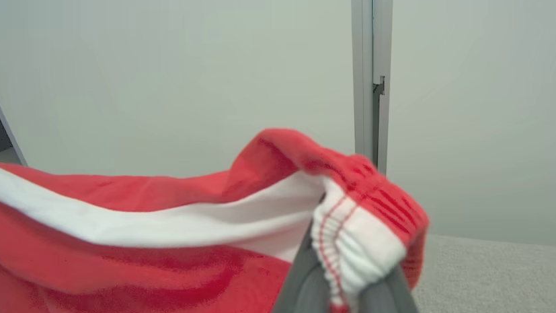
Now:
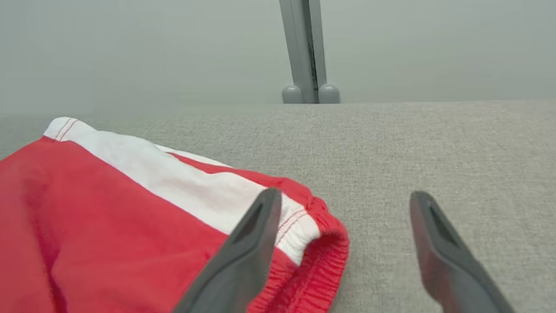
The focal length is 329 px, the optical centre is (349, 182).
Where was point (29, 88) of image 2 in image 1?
[141, 174]
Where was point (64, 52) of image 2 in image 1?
[178, 151]
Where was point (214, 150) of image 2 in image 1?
hidden
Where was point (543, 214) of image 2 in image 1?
out of view
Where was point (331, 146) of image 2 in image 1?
hidden
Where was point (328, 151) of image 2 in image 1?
hidden
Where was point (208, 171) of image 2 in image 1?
hidden
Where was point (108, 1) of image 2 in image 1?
[222, 121]
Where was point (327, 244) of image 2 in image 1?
out of view
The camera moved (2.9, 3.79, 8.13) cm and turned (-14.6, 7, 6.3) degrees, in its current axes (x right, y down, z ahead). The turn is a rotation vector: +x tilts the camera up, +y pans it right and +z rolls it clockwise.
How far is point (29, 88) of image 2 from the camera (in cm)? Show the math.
Match in image 1: (141, 174)
Lens distortion: too large to triangulate
Depth ≈ 65.6 cm
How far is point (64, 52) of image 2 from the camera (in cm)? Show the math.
Match in image 1: (178, 151)
Lens distortion: too large to triangulate
Depth ≈ 59.7 cm
